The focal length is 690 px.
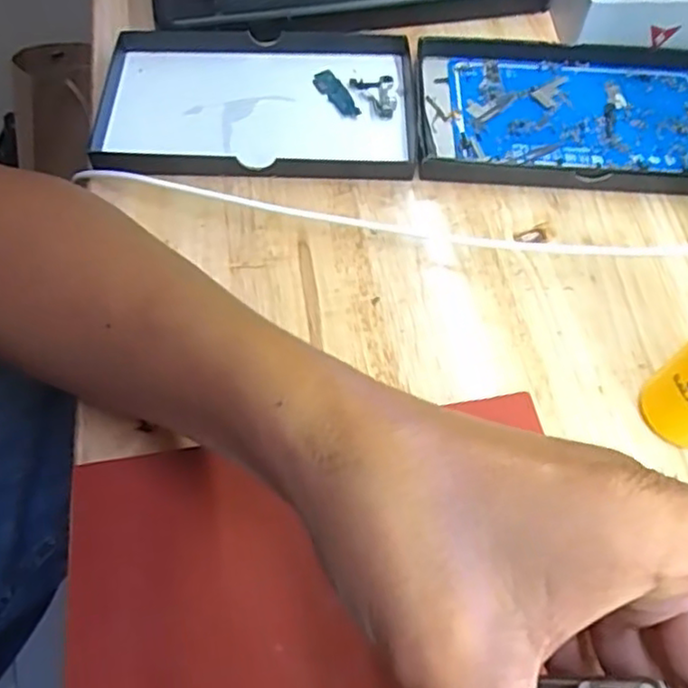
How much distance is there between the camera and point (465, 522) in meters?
0.163

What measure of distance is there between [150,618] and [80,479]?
63 millimetres

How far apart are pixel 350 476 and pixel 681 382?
6.68 inches

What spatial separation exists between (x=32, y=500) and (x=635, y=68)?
46.7 cm

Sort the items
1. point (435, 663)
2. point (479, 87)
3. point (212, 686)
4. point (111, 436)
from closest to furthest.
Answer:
point (435, 663), point (212, 686), point (111, 436), point (479, 87)

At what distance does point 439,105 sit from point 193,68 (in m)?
0.153

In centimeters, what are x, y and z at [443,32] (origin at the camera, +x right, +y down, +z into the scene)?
(6.3, -19.6, 41.9)

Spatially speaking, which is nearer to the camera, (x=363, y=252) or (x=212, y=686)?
(x=212, y=686)

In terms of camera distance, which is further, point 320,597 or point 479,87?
point 479,87

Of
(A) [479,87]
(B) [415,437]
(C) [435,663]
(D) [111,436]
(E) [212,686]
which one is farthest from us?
(A) [479,87]

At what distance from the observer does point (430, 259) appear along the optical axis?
1.160 ft

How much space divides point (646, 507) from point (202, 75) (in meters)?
0.354

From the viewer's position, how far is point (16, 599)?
1.501ft

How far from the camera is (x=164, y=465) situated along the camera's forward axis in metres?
0.287

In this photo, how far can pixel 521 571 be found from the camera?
0.158 metres

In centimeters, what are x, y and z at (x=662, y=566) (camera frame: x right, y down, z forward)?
(6.6, 4.6, 15.3)

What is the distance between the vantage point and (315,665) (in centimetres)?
25.7

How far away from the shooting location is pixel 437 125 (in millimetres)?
383

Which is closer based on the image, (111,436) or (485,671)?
(485,671)

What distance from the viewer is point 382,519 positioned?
0.165m

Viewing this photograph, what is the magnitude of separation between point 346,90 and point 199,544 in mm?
262

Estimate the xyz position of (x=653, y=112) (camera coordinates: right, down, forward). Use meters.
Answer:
(0.176, -0.133, 0.392)

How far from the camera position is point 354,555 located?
0.546 ft
